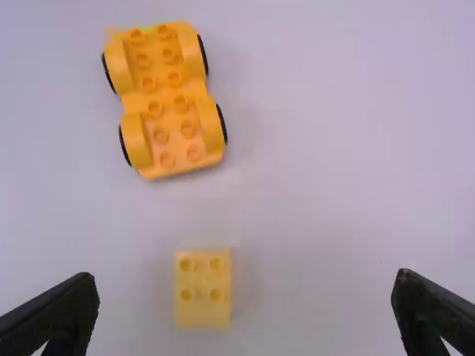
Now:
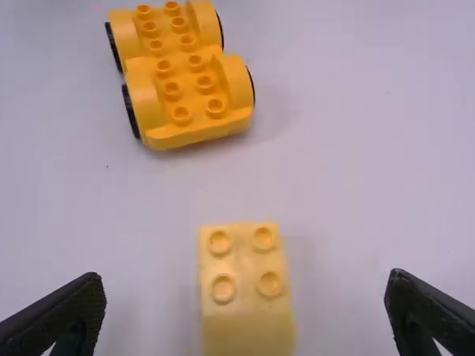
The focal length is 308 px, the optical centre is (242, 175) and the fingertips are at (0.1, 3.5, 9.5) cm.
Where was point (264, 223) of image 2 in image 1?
[217, 255]
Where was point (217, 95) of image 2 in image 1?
[196, 139]
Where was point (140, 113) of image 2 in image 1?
[132, 157]
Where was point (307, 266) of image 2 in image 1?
[252, 270]
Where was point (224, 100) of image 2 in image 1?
[200, 145]
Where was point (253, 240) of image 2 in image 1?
[209, 266]
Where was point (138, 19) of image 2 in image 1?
[132, 47]
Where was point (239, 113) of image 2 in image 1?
[211, 157]
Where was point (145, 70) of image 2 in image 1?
[137, 117]
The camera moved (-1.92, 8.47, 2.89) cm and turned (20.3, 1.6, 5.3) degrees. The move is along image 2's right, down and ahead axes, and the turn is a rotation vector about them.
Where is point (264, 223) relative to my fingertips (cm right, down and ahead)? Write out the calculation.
In image 1: (217, 255)
Lens distortion: small
With the camera's turn undone = (217, 255) rotated by (-20.3, -1.6, -5.3) degrees = (218, 393)
Shift in y = 393 - 223 = 170 px
Pixels from centre = 393 - 175 = 218 px
Depth = (focal length · move down - pixels from centre · move ahead) / shift = (308 · 8.47 - 218 · 2.89) / 170 = (2608.76 - 630.02) / 170 = 1978.74 / 170 = 11.6 cm
Right of the camera = (x - centre x) · depth / focal length = (264 - 242) · 11.6 / 308 = 0.8 cm
Down from the camera = (y - centre y) · depth / focal length = (223 - 175) · 11.6 / 308 = 1.8 cm
Offset = (right, down, depth) - fingertips = (0.8, 1.8, 11.6) - (0.1, 3.5, 9.5) = (0.7, -1.7, 2.1) cm
Between the fingers? no
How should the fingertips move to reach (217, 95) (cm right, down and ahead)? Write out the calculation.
In image 1: (196, 139)
Lens distortion: small
With the camera's turn undone = (196, 139) rotated by (-20.3, -1.6, -5.3) degrees = (188, 255)
Shift in y = 255 - 95 = 160 px
Pixels from centre = 255 - 175 = 80 px
Depth = (focal length · move down - pixels from centre · move ahead) / shift = (308 · 8.47 - 80 · 2.89) / 160 = (2608.76 - 231.2) / 160 = 2377.56 / 160 = 14.9 cm
Right of the camera = (x - centre x) · depth / focal length = (217 - 242) · 14.9 / 308 = -1.2 cm
Down from the camera = (y - centre y) · depth / focal length = (95 - 175) · 14.9 / 308 = -3.9 cm
Offset = (right, down, depth) - fingertips = (-1.2, -3.9, 14.9) - (0.1, 3.5, 9.5) = (-1.3, -7.4, 5.4) cm
Between the fingers? no
